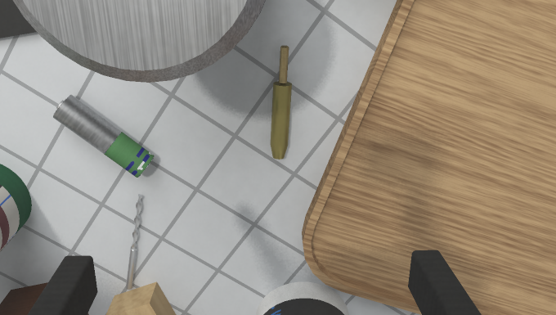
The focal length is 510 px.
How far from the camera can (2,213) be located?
0.812ft

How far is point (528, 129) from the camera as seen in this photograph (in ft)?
0.85

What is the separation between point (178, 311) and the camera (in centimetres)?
30.6

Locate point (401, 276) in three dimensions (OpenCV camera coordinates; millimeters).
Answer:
(70, 68, 293)

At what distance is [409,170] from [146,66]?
17.6cm

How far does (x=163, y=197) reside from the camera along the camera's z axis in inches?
10.84

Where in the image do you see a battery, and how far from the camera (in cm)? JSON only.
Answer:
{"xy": [103, 135], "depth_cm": 24.7}

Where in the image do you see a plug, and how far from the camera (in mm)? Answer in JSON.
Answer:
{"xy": [280, 108], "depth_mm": 247}

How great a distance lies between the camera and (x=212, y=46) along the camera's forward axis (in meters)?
0.12

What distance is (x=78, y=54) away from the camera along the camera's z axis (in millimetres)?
123

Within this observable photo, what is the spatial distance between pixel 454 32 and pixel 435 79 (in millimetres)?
23

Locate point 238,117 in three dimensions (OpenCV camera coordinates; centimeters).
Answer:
(-2.0, -2.0, 25.8)

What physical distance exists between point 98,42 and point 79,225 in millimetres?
185

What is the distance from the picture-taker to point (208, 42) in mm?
122

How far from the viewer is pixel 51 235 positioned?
0.28m

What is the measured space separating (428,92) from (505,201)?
77mm

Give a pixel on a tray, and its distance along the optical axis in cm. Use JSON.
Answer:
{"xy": [484, 156], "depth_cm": 26.4}
